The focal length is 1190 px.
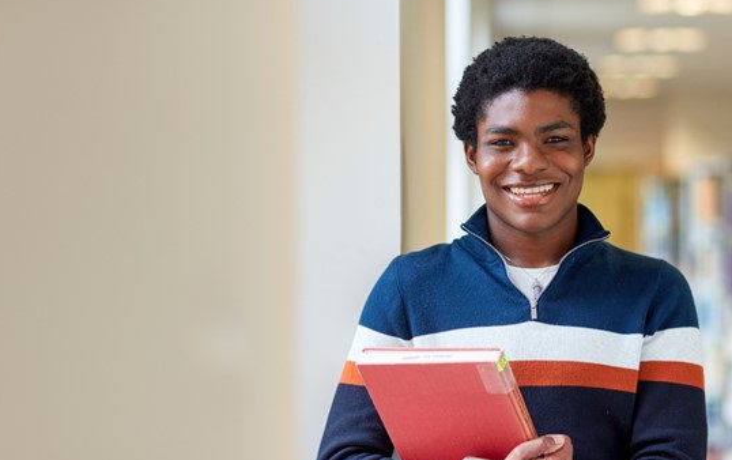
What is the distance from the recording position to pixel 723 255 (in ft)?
23.6

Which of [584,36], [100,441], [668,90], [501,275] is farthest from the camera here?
[668,90]

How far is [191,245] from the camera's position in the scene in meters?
1.87

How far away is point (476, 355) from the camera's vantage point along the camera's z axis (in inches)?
49.9

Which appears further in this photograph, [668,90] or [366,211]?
[668,90]

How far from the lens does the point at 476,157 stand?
1.55 m

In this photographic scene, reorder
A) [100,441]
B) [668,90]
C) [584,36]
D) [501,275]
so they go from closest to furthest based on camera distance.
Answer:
1. [501,275]
2. [100,441]
3. [584,36]
4. [668,90]

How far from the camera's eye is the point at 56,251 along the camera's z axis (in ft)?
5.99

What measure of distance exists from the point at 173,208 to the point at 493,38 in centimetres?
449

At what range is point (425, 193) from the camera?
2.17 meters

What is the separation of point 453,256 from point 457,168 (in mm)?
1802

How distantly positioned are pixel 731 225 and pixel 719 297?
2.30 feet

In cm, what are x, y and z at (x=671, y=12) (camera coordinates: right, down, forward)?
(176, -125, 682)

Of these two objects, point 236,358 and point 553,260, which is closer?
point 553,260

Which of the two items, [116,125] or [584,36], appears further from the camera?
[584,36]

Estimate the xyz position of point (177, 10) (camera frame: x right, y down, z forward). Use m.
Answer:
(-0.30, -0.35, 1.88)

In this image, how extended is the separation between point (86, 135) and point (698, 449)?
1.01 meters

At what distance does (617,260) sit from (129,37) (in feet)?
2.74

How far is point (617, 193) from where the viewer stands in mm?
13043

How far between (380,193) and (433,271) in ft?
1.09

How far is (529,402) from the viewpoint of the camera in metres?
1.47

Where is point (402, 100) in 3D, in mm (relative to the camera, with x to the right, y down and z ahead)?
(57, -206, 1880)

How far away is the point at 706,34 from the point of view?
24.8ft
